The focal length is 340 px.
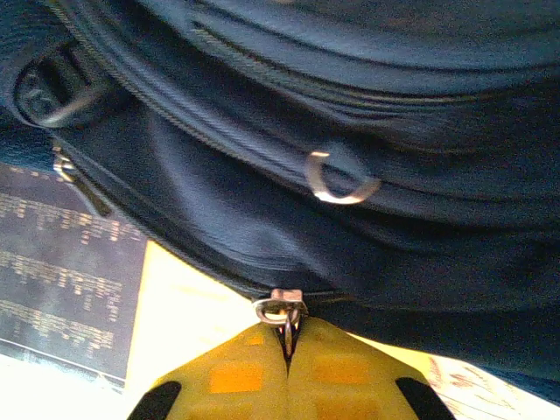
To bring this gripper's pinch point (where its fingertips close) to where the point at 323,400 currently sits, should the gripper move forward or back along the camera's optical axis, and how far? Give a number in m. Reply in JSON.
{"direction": "back", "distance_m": 0.035}

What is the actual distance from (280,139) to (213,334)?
14.3 cm

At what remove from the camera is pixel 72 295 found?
0.625 feet

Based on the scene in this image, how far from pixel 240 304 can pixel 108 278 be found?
0.07m

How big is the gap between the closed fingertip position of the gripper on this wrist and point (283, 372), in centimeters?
2.8

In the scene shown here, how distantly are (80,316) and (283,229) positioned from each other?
0.16m

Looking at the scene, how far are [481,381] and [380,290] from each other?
4.84 inches

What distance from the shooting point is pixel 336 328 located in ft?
0.28

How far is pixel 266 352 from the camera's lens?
73mm

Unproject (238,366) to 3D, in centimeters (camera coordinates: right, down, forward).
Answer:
(-0.9, 3.3, 7.1)

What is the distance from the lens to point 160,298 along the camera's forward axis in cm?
19.1

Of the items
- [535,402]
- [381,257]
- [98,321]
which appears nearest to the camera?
[381,257]

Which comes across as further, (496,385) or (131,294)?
(131,294)

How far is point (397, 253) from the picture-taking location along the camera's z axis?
0.277 ft

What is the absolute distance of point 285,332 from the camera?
0.273ft

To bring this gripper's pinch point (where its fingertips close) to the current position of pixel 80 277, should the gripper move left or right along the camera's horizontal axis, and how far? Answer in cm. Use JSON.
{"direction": "left", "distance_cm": 11.4}

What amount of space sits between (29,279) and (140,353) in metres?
0.08

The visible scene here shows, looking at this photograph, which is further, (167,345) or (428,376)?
(167,345)

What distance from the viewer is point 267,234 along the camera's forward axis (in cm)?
8.6

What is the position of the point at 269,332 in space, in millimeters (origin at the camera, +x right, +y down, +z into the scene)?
(-3, 30, 84)

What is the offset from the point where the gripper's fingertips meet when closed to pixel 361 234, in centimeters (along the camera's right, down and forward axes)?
(1.9, -2.9, -0.8)

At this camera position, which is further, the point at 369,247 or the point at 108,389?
the point at 108,389

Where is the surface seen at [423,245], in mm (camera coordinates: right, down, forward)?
(34, 9, 83)

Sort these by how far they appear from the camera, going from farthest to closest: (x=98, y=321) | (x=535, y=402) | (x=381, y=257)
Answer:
(x=98, y=321), (x=535, y=402), (x=381, y=257)

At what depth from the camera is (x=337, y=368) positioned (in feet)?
0.23

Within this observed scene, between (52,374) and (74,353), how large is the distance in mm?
23

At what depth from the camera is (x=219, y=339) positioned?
0.605ft
